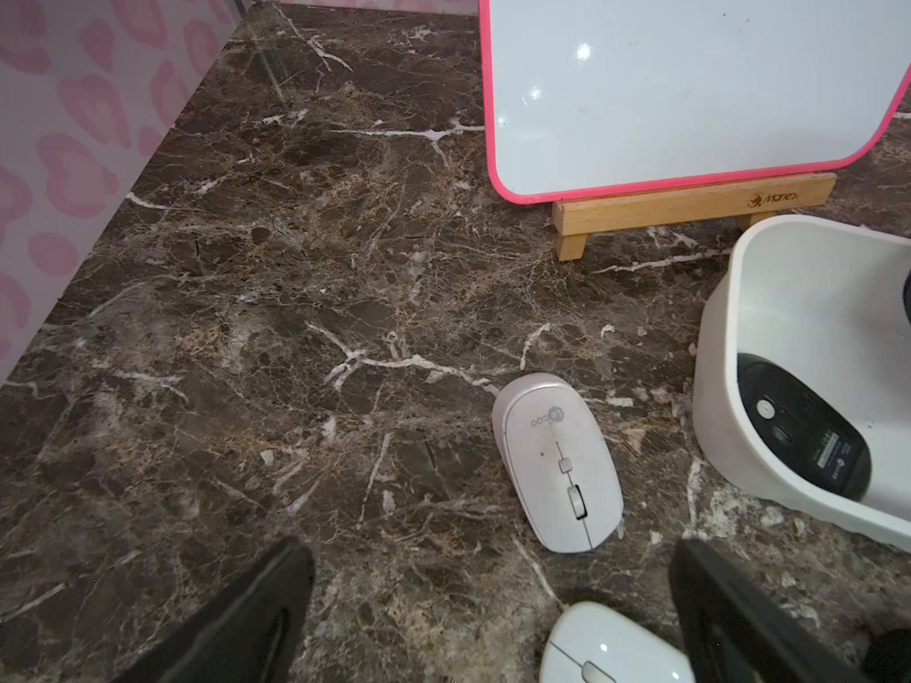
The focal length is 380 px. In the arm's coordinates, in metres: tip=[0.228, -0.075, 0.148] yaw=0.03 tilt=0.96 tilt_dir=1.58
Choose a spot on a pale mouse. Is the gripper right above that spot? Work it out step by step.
Pale mouse: at (557, 468)
Where the gripper would land: (485, 557)
Gap right in the image ≈ 0.038 m
Gap up in the image ≈ 0.040 m
Image right, in the arm's axes = (cos(yaw), sin(yaw)) = (cos(0.03), sin(0.03)) = (1.000, 0.030)
Image up, in the arm's axes = (-sin(yaw), cos(yaw)) = (-0.030, 1.000)
Move = gap right · image right + gap up · image up = 0.038 · (1.000, 0.030) + 0.040 · (-0.030, 1.000) = (0.037, 0.041) m
Target = tip + move = (0.228, -0.075) + (0.037, 0.041) = (0.265, -0.034) m
Distance to move = √(0.037² + 0.041²) = 0.055 m
Lined up (within 0.02 m)? 0.055 ≥ 0.02, so no
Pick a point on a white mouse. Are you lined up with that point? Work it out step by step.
White mouse: at (608, 651)
Where the gripper would land: (485, 557)
Gap right in the image ≈ 0.060 m
Gap up in the image ≈ -0.038 m
Image right, in the arm's axes = (cos(yaw), sin(yaw)) = (cos(0.03), sin(0.03)) = (1.000, 0.030)
Image up, in the arm's axes = (-sin(yaw), cos(yaw)) = (-0.030, 1.000)
Move = gap right · image right + gap up · image up = 0.060 · (1.000, 0.030) + (-0.038) · (-0.030, 1.000) = (0.061, -0.036) m
Target = tip + move = (0.228, -0.075) + (0.061, -0.036) = (0.289, -0.111) m
Distance to move = √(0.061² + (-0.036)²) = 0.071 m
Lined up (within 0.02 m)? 0.071 ≥ 0.02, so no
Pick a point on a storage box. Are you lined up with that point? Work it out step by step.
Storage box: at (719, 367)
Where the gripper would land: (485, 557)
Gap right in the image ≈ 0.124 m
Gap up in the image ≈ 0.083 m
Image right, in the arm's axes = (cos(yaw), sin(yaw)) = (cos(0.03), sin(0.03)) = (1.000, 0.030)
Image up, in the arm's axes = (-sin(yaw), cos(yaw)) = (-0.030, 1.000)
Move = gap right · image right + gap up · image up = 0.124 · (1.000, 0.030) + 0.083 · (-0.030, 1.000) = (0.122, 0.087) m
Target = tip + move = (0.228, -0.075) + (0.122, 0.087) = (0.350, 0.012) m
Distance to move = √(0.122² + 0.087²) = 0.150 m
Lined up (within 0.02 m)? 0.150 ≥ 0.02, so no
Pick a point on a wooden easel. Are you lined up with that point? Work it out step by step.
Wooden easel: at (690, 207)
Where the gripper would land: (485, 557)
Gap right in the image ≈ 0.135 m
Gap up in the image ≈ 0.192 m
Image right, in the arm's axes = (cos(yaw), sin(yaw)) = (cos(0.03), sin(0.03)) = (1.000, 0.030)
Image up, in the arm's axes = (-sin(yaw), cos(yaw)) = (-0.030, 1.000)
Move = gap right · image right + gap up · image up = 0.135 · (1.000, 0.030) + 0.192 · (-0.030, 1.000) = (0.129, 0.196) m
Target = tip + move = (0.228, -0.075) + (0.129, 0.196) = (0.357, 0.121) m
Distance to move = √(0.129² + 0.196²) = 0.235 m
Lined up (within 0.02 m)? 0.235 ≥ 0.02, so no
